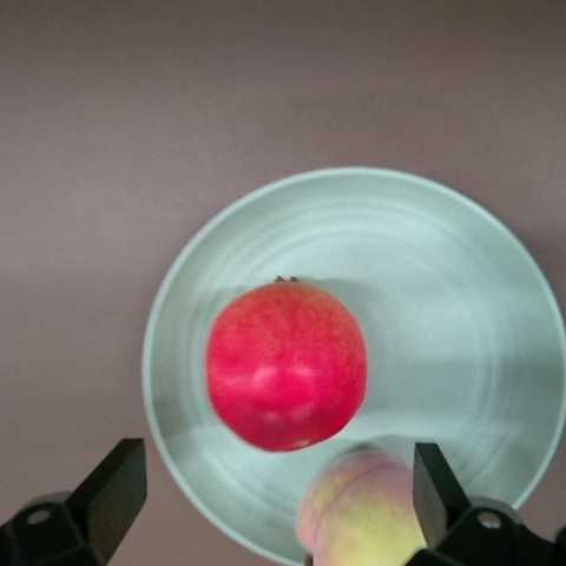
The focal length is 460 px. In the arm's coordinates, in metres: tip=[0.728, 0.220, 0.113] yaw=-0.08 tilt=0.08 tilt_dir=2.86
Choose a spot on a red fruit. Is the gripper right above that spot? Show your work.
Red fruit: pixel (285, 363)
Where the gripper would land: (296, 410)
Error right in the image ≈ -0.004 m
Error up in the image ≈ 0.022 m
Image right, in the arm's axes = (cos(yaw), sin(yaw)) = (cos(-0.08), sin(-0.08)) = (0.997, -0.080)
Image up, in the arm's axes = (-sin(yaw), cos(yaw)) = (0.080, 0.997)
Move = error right * image right + error up * image up = -0.004 * (0.997, -0.080) + 0.022 * (0.080, 0.997) = (-0.002, 0.022) m
New position = tip + move = (0.728, 0.220) + (-0.002, 0.022) = (0.726, 0.242) m
Length of the move = sqrt((-0.002)^2 + 0.022^2) = 0.022 m
Lined up (within 0.02 m)? 0.022 >= 0.02, so no
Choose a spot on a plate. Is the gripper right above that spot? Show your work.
Plate: pixel (453, 318)
Where the gripper would land: (296, 410)
Error right in the image ≈ 0.084 m
Error up in the image ≈ 0.030 m
Image right, in the arm's axes = (cos(yaw), sin(yaw)) = (cos(-0.08), sin(-0.08)) = (0.997, -0.080)
Image up, in the arm's axes = (-sin(yaw), cos(yaw)) = (0.080, 0.997)
Move = error right * image right + error up * image up = 0.084 * (0.997, -0.080) + 0.030 * (0.080, 0.997) = (0.086, 0.023) m
New position = tip + move = (0.728, 0.220) + (0.086, 0.023) = (0.814, 0.243) m
Length of the move = sqrt(0.086^2 + 0.023^2) = 0.089 m
Lined up (within 0.02 m)? 0.089 >= 0.02, so no
